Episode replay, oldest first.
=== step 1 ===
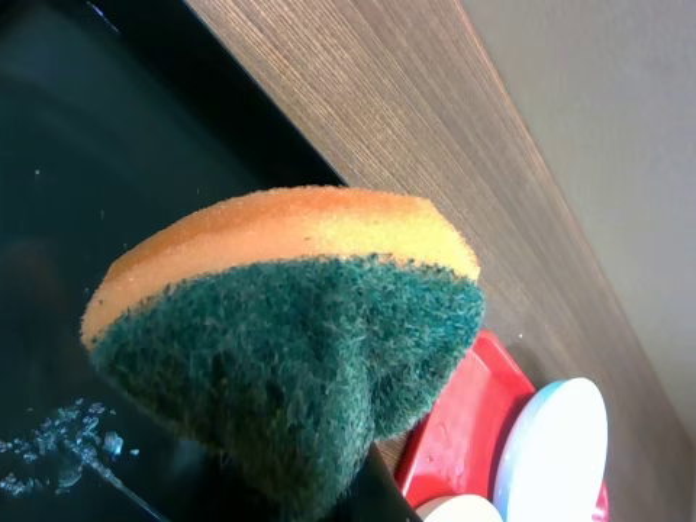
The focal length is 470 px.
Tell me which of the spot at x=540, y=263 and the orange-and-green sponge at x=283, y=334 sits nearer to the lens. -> The closer one is the orange-and-green sponge at x=283, y=334.
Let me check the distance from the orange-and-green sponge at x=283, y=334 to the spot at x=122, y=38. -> ~18.5 centimetres
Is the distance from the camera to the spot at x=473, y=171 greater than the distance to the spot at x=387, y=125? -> yes
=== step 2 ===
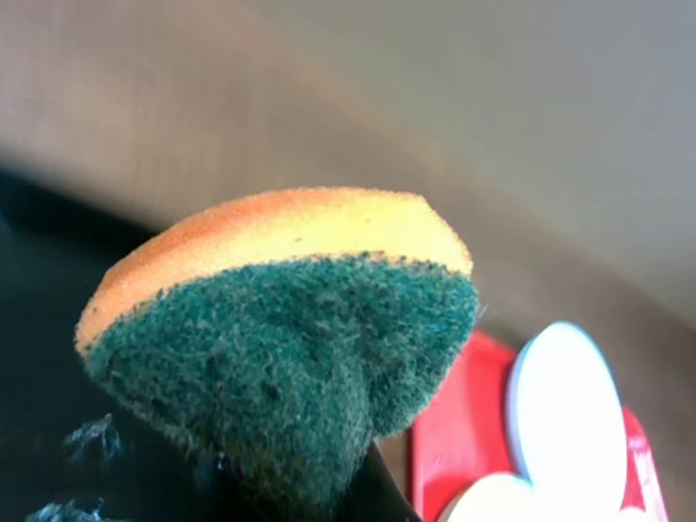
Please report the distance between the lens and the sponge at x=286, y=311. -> The depth is 6.3 centimetres.
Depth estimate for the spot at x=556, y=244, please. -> Depth: 64.0 centimetres.
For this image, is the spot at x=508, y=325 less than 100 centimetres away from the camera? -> yes
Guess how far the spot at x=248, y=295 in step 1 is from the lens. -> I'd say 6.3 centimetres.
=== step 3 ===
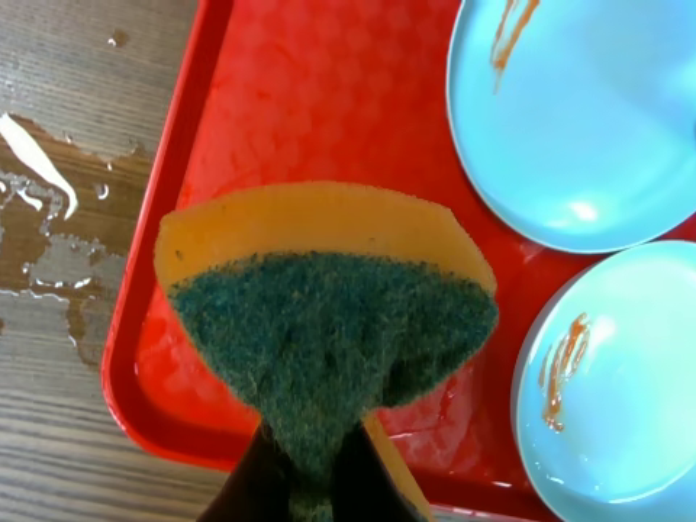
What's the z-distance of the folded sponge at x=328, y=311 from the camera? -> I'd estimate 6.7 centimetres.
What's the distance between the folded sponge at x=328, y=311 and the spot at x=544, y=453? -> I'd say 28.4 centimetres.
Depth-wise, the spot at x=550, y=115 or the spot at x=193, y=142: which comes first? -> That would be the spot at x=193, y=142.
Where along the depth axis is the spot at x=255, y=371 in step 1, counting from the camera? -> Depth: 6.3 centimetres.
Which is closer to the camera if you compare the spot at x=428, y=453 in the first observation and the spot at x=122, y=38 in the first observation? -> Closer: the spot at x=122, y=38 in the first observation
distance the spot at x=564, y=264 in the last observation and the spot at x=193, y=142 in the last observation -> Best guess: 22.4 centimetres.
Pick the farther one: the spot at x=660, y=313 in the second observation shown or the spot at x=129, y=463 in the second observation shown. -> That's the spot at x=660, y=313 in the second observation shown.
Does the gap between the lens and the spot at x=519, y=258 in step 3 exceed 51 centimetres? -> no
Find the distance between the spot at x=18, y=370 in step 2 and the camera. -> The spot at x=18, y=370 in step 2 sits about 19.6 centimetres away.
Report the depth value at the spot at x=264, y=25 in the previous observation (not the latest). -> 39.5 centimetres from the camera.
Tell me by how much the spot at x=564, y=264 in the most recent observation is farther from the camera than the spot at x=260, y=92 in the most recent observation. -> That's about 5.0 centimetres.
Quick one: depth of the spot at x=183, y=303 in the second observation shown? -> Somewhere near 6.2 centimetres.
